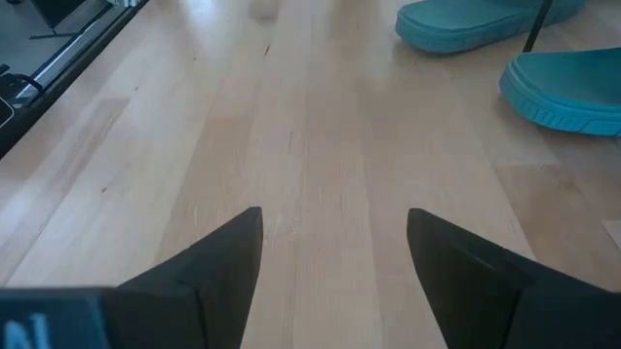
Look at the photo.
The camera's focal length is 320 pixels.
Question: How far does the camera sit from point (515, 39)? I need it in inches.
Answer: Roughly 13.5 in from the viewpoint.

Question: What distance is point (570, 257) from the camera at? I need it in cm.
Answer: Approximately 18.3 cm.

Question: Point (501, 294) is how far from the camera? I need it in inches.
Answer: About 2.5 in.

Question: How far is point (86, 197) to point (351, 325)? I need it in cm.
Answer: I get 22.9 cm.

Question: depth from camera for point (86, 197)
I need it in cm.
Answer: 25.6 cm or so.

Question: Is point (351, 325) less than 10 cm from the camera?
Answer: No

